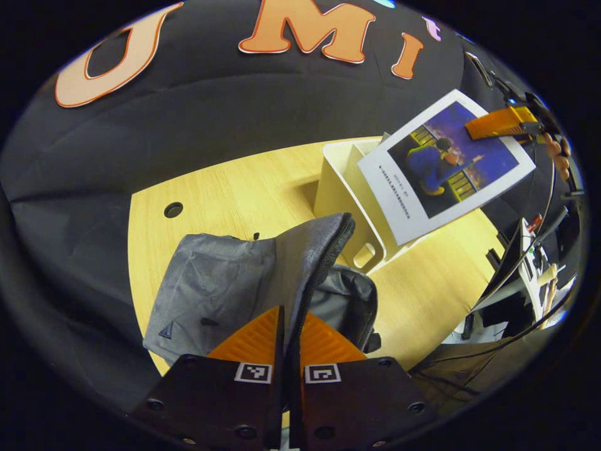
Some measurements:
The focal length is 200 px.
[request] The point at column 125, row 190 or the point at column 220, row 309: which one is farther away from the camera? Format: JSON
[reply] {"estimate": "point at column 125, row 190"}
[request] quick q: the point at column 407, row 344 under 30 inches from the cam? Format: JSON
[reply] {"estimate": true}
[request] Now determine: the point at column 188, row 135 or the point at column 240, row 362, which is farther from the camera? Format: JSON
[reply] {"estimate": "point at column 188, row 135"}
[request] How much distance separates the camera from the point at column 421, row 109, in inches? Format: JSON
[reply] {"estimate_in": 27.2}
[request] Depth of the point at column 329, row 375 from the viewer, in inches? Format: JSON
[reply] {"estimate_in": 2.2}
